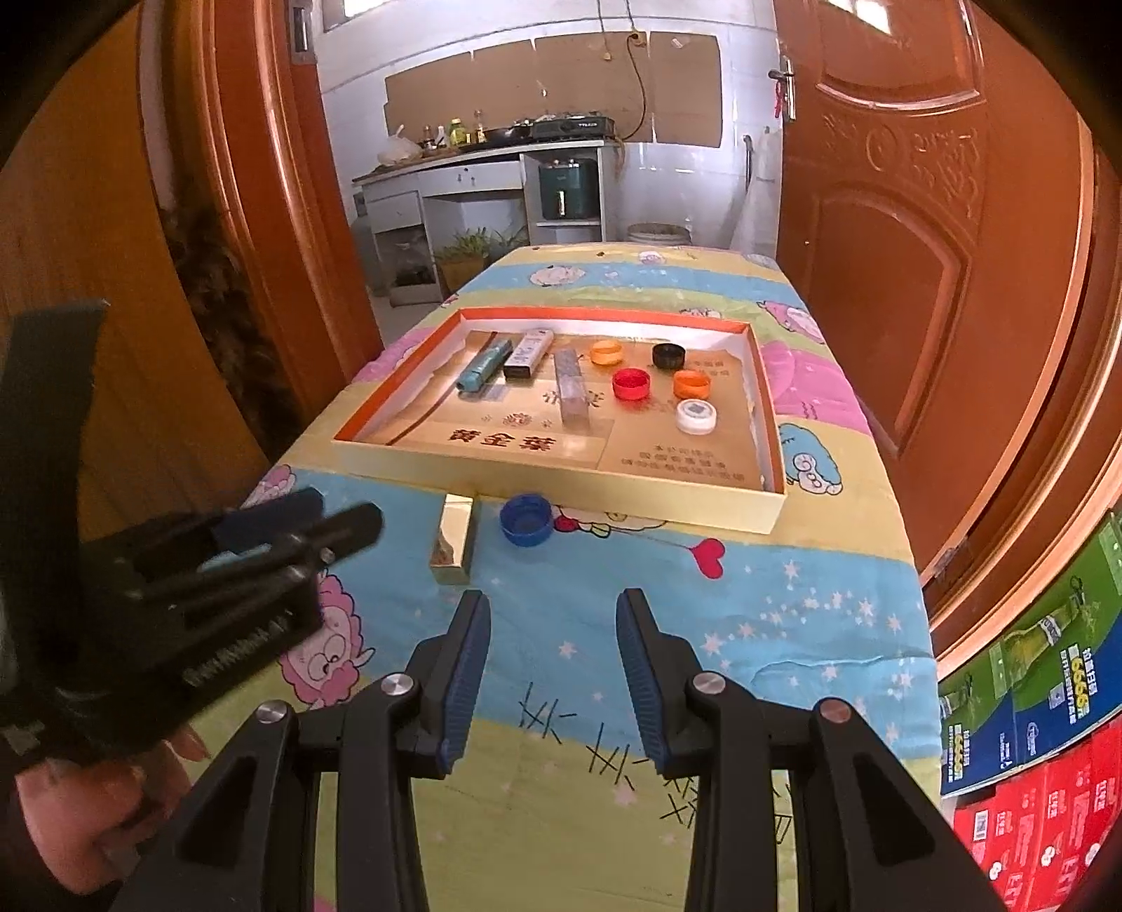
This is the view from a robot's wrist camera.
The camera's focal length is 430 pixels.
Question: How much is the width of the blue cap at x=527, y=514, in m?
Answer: 0.030 meters

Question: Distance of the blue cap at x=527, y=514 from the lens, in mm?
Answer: 252 millimeters

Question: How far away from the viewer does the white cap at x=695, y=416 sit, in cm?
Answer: 28.9 centimeters

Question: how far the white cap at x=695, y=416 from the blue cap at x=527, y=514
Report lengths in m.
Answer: 0.137 meters

